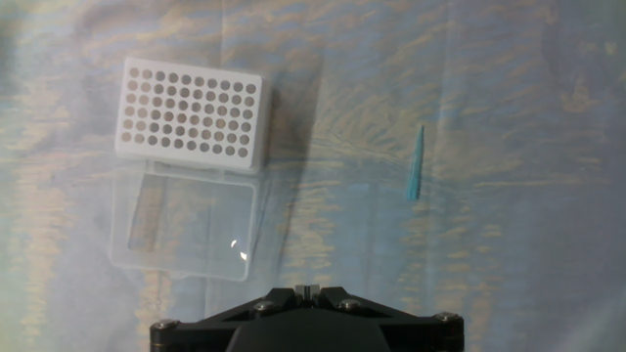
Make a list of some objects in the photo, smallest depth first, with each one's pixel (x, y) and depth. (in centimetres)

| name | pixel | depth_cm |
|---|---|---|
| white pipette tip box | [169, 112] | 35.2 |
| blue pipette tip | [413, 190] | 40.9 |

